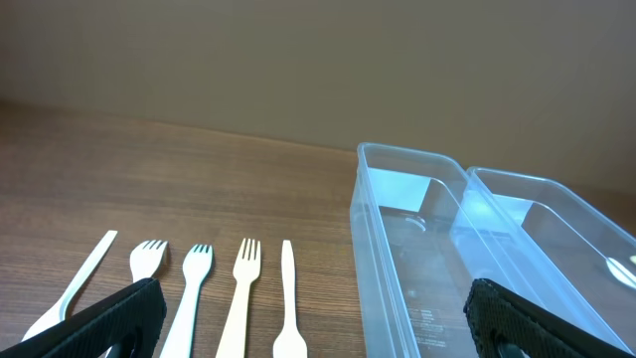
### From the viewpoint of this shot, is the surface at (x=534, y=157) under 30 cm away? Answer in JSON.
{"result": false}

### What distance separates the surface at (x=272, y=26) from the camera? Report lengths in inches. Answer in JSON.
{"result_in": 20.5}

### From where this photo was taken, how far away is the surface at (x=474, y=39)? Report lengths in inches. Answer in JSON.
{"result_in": 21.1}

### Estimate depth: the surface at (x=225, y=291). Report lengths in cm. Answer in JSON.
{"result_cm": 30.1}

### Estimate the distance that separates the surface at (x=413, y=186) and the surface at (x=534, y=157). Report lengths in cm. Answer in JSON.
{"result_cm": 37.6}

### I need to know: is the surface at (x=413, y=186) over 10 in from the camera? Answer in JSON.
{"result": true}

